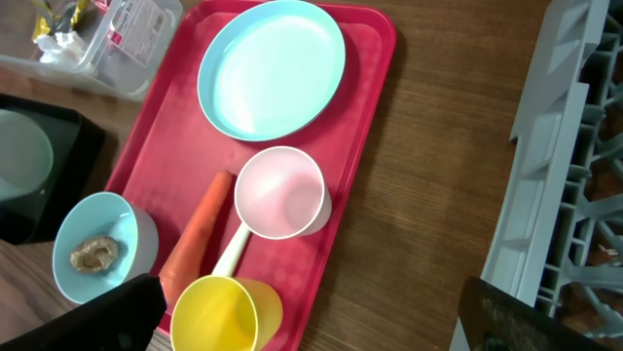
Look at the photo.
**When you look at this photo, can you tell me which of the two, the spot at pixel (393, 189) or the spot at pixel (45, 165), is positioned farther away from the camera that took it? Answer in a sentence.**
That's the spot at pixel (45, 165).

**Can you tell how far the spot at pixel (289, 124) is from the camera? Tell me briefly.**
35.9 cm, roughly.

**the depth at the spot at pixel (340, 289)? Tell me briefly.**
30.3 cm.

**Can you tell how far the spot at pixel (54, 188) is from the camera? Tell me briefly.**
Maybe 38.9 cm.

